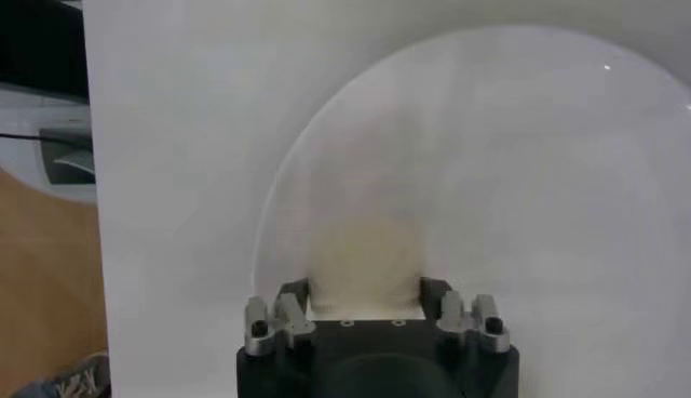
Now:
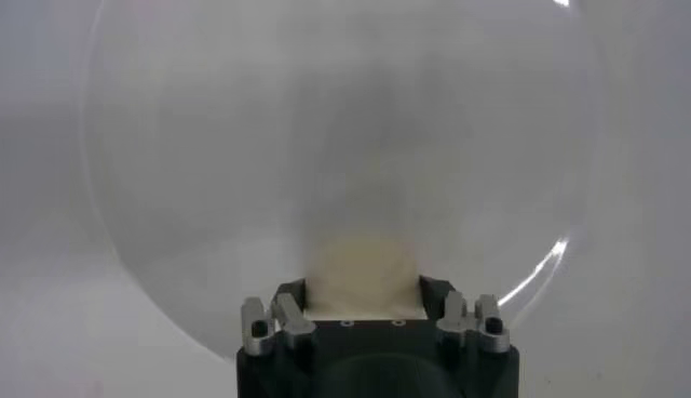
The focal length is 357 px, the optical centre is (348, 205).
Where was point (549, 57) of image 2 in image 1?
out of view
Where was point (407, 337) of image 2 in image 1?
on the gripper
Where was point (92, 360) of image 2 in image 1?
out of view
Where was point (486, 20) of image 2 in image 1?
[644, 182]
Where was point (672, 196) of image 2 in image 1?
out of view
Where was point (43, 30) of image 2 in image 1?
[229, 169]
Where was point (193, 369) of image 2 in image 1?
out of view
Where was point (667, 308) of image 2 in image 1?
out of view
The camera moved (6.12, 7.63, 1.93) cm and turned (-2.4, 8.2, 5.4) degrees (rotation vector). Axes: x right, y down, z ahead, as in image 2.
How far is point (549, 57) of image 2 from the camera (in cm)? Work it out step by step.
Same point in image 1: out of view, so can't triangulate
Depth by eye ~ 22.4 cm
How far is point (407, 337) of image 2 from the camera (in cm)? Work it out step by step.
Same point in image 1: it moves with the camera, so can't triangulate
Depth by eye ~ 15.7 cm
